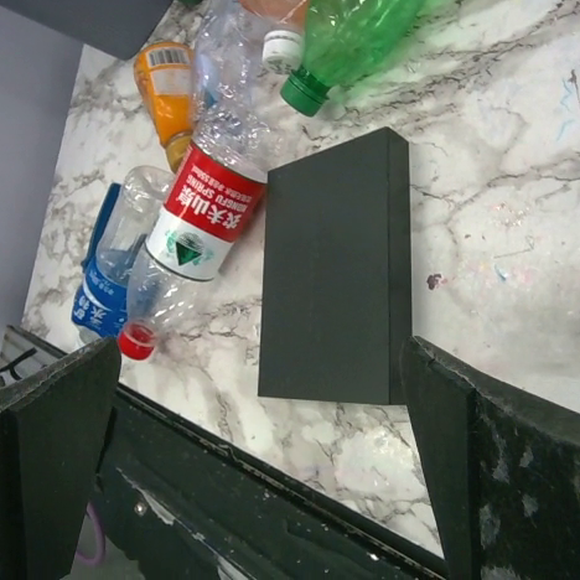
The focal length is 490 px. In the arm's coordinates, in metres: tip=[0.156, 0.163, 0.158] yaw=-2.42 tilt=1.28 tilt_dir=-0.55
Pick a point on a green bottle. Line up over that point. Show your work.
Green bottle: at (356, 22)
Spot straight below the gripper: (467, 379)
Error right in the image ≈ -0.017 m
Error up in the image ≈ 0.207 m
Image right, in the arm's axes = (cos(yaw), sin(yaw)) = (cos(-2.42), sin(-2.42)) = (-0.751, -0.661)
Image up, in the arm's axes = (-sin(yaw), cos(yaw)) = (0.661, -0.751)
Move = error right × image right + error up × image up = -0.017 × (-0.751, -0.661) + 0.207 × (0.661, -0.751) = (0.150, -0.144) m
Target = tip + move = (0.156, 0.163) + (0.150, -0.144) = (0.306, 0.019) m
Length of the move = √(0.150² + (-0.144)²) = 0.208 m
Lined up to begin with (within 0.02 m)? 0.208 ≥ 0.02, so no
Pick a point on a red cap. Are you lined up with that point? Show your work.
Red cap: at (136, 338)
Spot straight below the gripper: (467, 379)
Error right in the image ≈ -0.265 m
Error up in the image ≈ 0.053 m
Image right, in the arm's axes = (cos(yaw), sin(yaw)) = (cos(-2.42), sin(-2.42)) = (-0.751, -0.661)
Image up, in the arm's axes = (-sin(yaw), cos(yaw)) = (0.661, -0.751)
Move = error right × image right + error up × image up = -0.265 × (-0.751, -0.661) + 0.053 × (0.661, -0.751) = (0.234, 0.135) m
Target = tip + move = (0.156, 0.163) + (0.234, 0.135) = (0.390, 0.298) m
Length of the move = √(0.234² + 0.135²) = 0.270 m
Lined up (within 0.02 m)? 0.270 ≥ 0.02, so no
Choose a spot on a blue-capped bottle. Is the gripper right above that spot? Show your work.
Blue-capped bottle: at (130, 207)
Spot straight below the gripper: (467, 379)
Error right in the image ≈ -0.237 m
Error up in the image ≈ 0.156 m
Image right, in the arm's axes = (cos(yaw), sin(yaw)) = (cos(-2.42), sin(-2.42)) = (-0.751, -0.661)
Image up, in the arm's axes = (-sin(yaw), cos(yaw)) = (0.661, -0.751)
Move = error right × image right + error up × image up = -0.237 × (-0.751, -0.661) + 0.156 × (0.661, -0.751) = (0.281, 0.040) m
Target = tip + move = (0.156, 0.163) + (0.281, 0.040) = (0.437, 0.203) m
Length of the move = √(0.281² + 0.040²) = 0.284 m
Lined up (within 0.02 m)? 0.284 ≥ 0.02, so no
